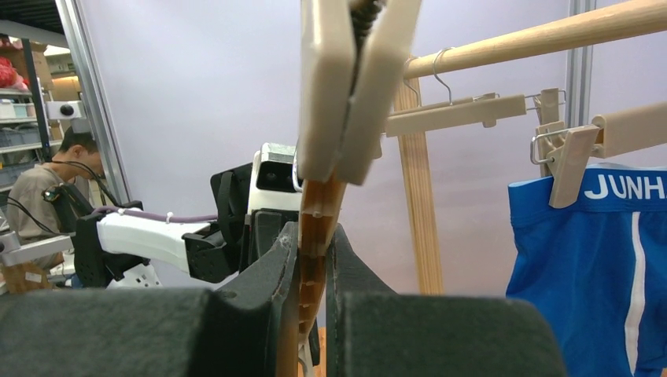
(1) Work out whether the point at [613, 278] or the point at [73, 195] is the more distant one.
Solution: the point at [73, 195]
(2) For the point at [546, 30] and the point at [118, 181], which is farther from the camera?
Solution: the point at [118, 181]
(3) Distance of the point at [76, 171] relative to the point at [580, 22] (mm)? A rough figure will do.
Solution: 1629 mm
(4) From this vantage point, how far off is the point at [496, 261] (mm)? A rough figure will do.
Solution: 815 mm
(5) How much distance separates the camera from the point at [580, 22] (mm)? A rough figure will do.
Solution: 288 mm
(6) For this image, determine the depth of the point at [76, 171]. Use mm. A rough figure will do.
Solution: 1347 mm
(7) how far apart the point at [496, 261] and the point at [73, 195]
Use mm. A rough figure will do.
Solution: 1476 mm
